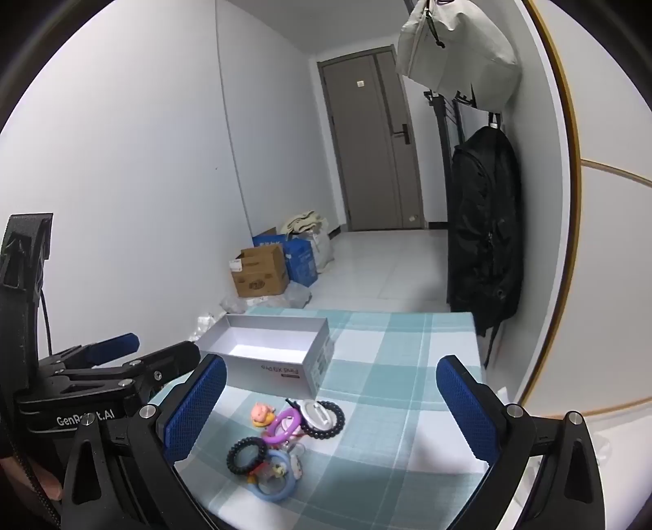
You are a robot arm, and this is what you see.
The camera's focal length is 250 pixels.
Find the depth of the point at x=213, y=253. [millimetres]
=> 1197 mm.
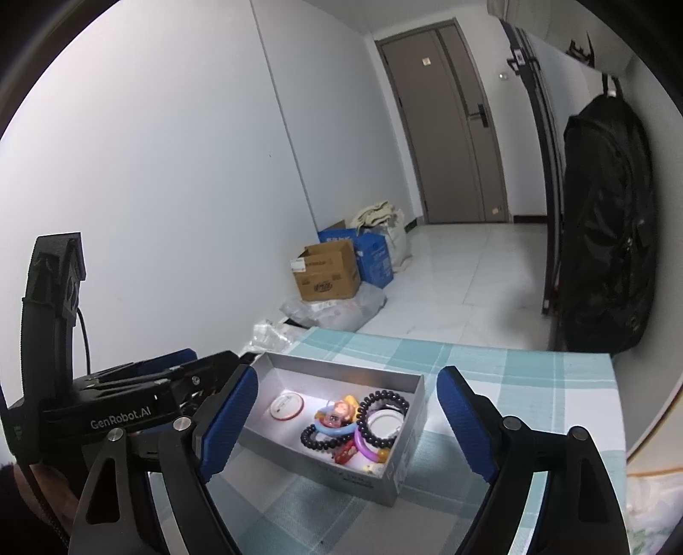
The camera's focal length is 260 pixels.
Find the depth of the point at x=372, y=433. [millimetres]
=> 197 mm.
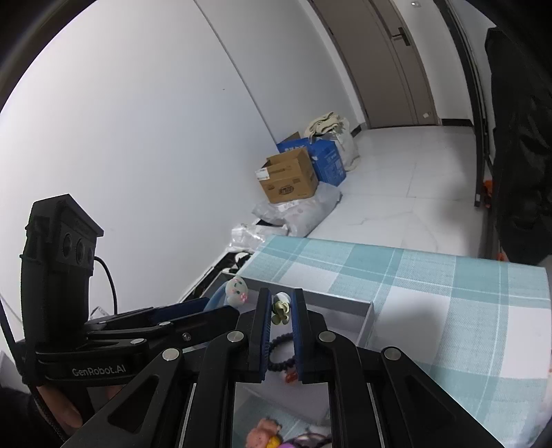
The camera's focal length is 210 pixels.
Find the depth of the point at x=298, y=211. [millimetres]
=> 1021 mm.
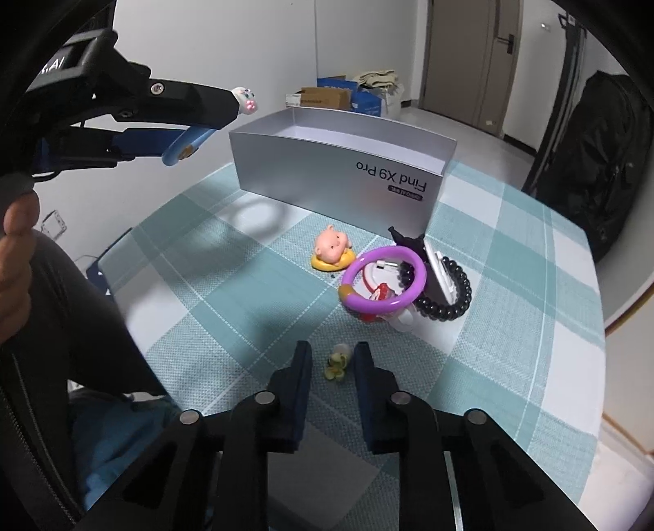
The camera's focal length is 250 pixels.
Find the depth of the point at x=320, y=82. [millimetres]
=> 1012 mm.
